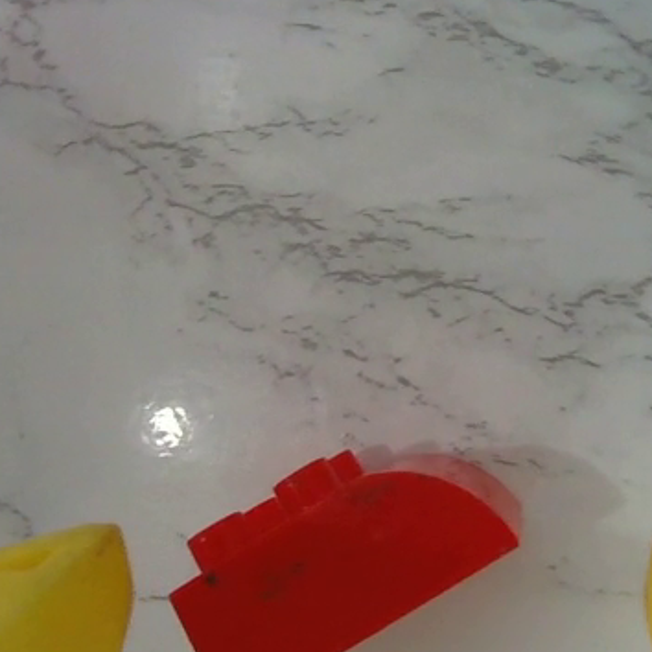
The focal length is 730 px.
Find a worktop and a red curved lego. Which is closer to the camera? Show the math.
Worktop: at (347, 115), depth ≈ 14.1 cm
Red curved lego: at (347, 571), depth ≈ 11.0 cm
Depths: 11.0 < 14.1
Closer to the camera: red curved lego
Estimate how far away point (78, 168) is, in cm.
15.2
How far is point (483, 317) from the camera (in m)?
0.131
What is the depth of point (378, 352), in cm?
13.4
